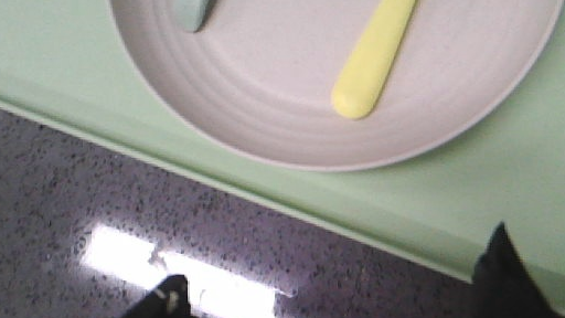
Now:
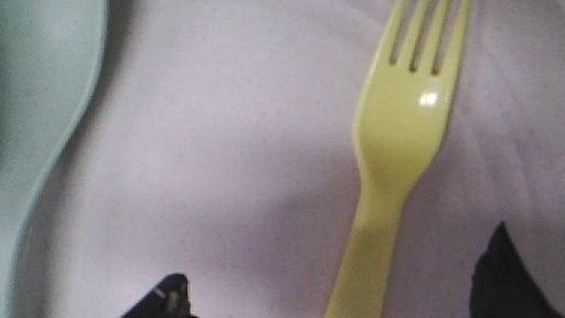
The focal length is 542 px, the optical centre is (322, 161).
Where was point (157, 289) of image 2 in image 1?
on the gripper
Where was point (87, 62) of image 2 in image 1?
out of view
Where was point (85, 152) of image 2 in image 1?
out of view
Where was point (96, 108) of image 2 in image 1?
out of view
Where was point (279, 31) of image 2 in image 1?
out of view
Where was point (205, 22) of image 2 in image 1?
out of view
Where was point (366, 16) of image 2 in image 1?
out of view
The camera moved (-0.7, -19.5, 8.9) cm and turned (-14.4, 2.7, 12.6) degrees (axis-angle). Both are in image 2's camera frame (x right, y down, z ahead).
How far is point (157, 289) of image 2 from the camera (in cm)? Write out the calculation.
In image 1: it moves with the camera, so can't triangulate
Estimated depth ≈ 10.5 cm
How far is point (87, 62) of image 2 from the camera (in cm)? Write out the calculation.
In image 1: out of view, so can't triangulate
Estimated depth ≈ 15.4 cm
